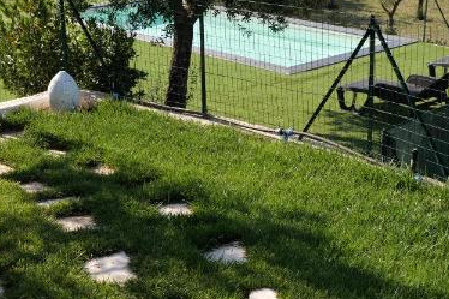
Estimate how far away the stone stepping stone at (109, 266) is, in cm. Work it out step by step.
Endpoints: (85, 268), (131, 269)
Physical size ≈ 25.6 cm
Apparent size = √((131 - 85)² + (269 - 268)²) = 46 px
Focal length ≈ 760 px
Distance = focal length · physical size / apparent size = 760 · 25.6 / 46 = 423.0 cm
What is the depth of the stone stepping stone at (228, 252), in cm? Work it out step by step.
Endpoints: (206, 256), (246, 253)
Physical size ≈ 23.3 cm
Apparent size = √((246 - 206)² + (256 - 253)²) = 40 px
Distance = focal length · physical size / apparent size = 760 · 23.3 / 40 = 442.7 cm
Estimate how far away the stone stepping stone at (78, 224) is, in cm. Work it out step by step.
Endpoints: (58, 225), (95, 222)
Physical size ≈ 23.2 cm
Apparent size = √((95 - 58)² + (225 - 222)²) = 37 px
Distance = focal length · physical size / apparent size = 760 · 23.2 / 37 = 476.5 cm
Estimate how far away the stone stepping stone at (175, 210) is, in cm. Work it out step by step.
Endpoints: (158, 211), (192, 209)
Physical size ≈ 22.2 cm
Apparent size = √((192 - 158)² + (211 - 209)²) = 34 px
Distance = focal length · physical size / apparent size = 760 · 22.2 / 34 = 496.2 cm
